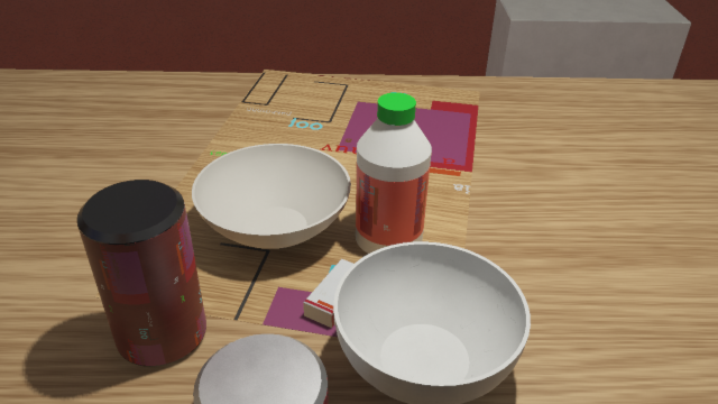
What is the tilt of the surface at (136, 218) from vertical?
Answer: 90°
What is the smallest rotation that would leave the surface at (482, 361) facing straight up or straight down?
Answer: 40°
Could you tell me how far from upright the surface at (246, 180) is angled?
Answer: 42°
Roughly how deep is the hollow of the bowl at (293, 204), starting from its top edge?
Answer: 5 centimeters
